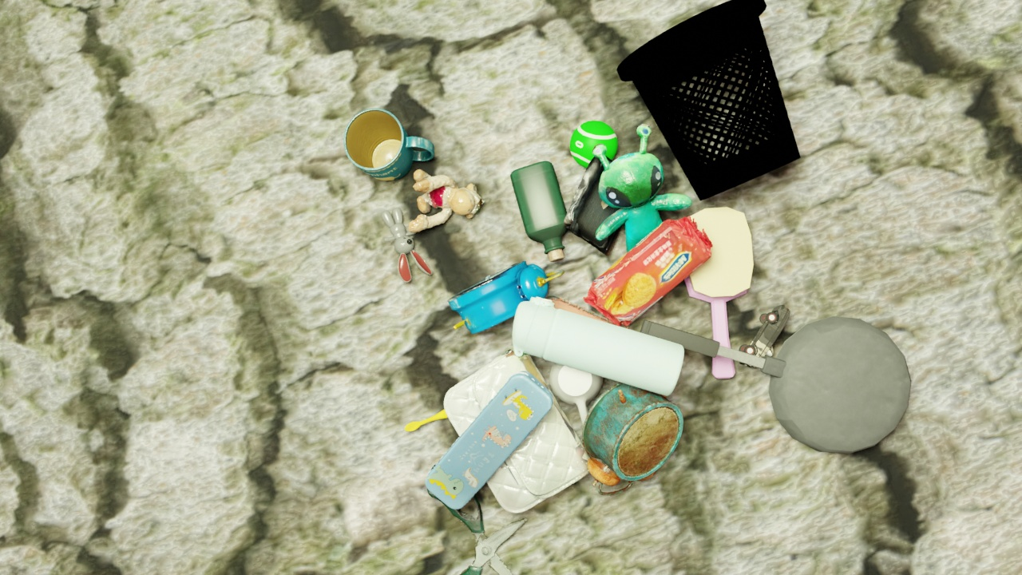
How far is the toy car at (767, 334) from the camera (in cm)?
96.1
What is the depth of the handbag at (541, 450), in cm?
96.6
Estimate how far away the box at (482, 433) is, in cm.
91.6
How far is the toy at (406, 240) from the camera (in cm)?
103.8
